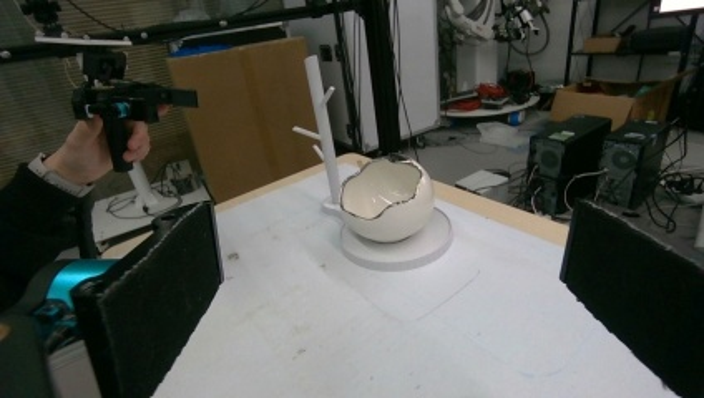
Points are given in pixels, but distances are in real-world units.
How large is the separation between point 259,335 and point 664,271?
16.04 inches

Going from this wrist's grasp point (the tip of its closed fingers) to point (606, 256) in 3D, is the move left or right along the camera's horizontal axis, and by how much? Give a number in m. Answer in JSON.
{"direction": "right", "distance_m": 0.046}

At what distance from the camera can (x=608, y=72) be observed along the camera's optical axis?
108.43 inches

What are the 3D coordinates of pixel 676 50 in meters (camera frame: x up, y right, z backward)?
(0.928, 2.036, -2.252)

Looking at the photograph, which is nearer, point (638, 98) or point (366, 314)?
point (366, 314)

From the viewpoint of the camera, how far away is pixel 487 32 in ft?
9.011

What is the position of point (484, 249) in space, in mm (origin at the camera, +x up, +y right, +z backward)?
(-69, 179, -488)

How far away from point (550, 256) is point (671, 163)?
6.184 ft

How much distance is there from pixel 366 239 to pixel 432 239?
0.095 meters

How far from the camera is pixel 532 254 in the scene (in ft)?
1.522

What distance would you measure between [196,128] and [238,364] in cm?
177.8

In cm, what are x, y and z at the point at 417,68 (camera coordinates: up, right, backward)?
(88.1, 44.7, -244.6)

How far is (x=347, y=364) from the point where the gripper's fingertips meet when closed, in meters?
0.295

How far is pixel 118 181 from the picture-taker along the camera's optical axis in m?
2.456

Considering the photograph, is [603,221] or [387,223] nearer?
[603,221]

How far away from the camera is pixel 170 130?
2437 millimetres

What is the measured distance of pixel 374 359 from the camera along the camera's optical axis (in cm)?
36.1

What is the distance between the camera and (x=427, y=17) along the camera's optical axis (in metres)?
2.335

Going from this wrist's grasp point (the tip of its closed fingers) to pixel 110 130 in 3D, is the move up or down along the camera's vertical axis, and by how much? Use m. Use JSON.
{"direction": "up", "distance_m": 0.090}

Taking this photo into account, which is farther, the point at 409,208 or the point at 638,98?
the point at 638,98

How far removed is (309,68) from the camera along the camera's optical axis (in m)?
0.547

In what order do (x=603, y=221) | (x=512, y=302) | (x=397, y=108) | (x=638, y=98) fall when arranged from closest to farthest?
(x=603, y=221), (x=512, y=302), (x=397, y=108), (x=638, y=98)

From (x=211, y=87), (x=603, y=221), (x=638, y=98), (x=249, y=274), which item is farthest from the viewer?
(x=638, y=98)

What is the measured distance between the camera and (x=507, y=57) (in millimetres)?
3270

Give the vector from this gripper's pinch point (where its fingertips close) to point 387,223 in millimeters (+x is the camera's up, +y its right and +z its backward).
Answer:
(-25, 37, -350)

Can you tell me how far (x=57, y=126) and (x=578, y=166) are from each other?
2824mm

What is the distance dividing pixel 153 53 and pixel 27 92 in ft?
2.351
